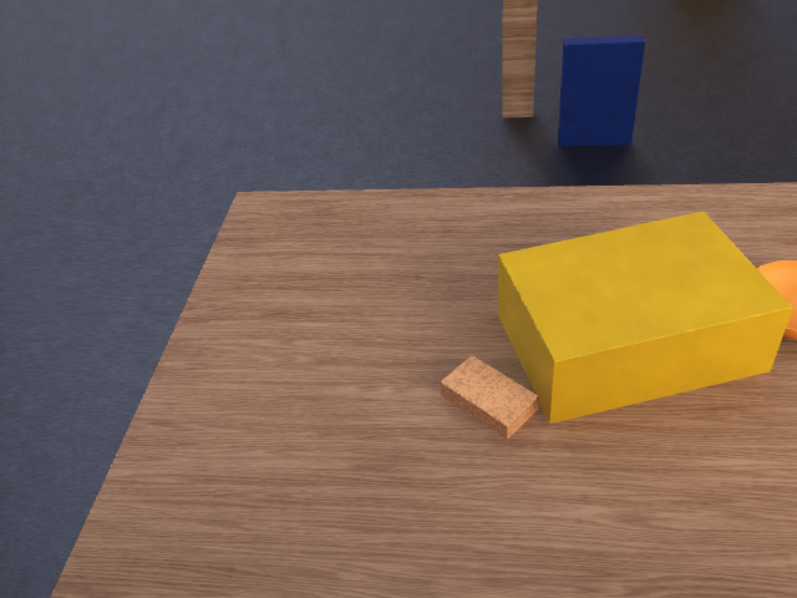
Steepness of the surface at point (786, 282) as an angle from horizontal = 41°
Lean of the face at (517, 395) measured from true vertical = 90°
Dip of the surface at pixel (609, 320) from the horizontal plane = 0°
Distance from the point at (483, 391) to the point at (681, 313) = 198 mm
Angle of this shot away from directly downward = 48°
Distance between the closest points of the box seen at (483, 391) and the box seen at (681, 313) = 4 mm
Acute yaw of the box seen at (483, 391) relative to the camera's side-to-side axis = 45°
